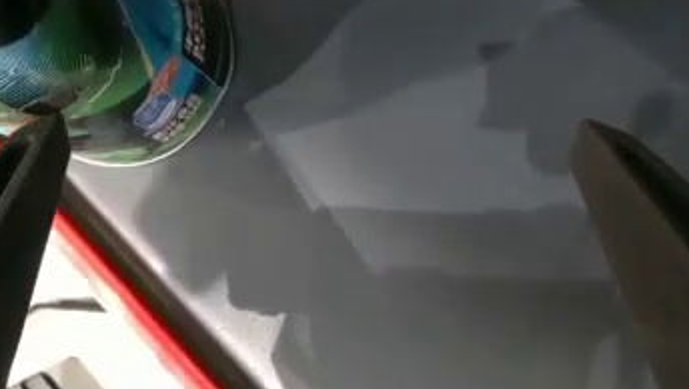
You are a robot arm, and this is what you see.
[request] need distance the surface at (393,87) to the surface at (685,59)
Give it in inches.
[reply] Close to 3.4 in.
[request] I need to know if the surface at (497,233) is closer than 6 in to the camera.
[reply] No
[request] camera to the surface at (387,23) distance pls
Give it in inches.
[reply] 8.2 in or so.
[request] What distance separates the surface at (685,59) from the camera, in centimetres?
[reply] I'd say 20.1 cm.
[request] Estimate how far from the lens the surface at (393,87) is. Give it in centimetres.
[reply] 20.5 cm.
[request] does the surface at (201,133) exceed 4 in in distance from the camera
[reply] Yes
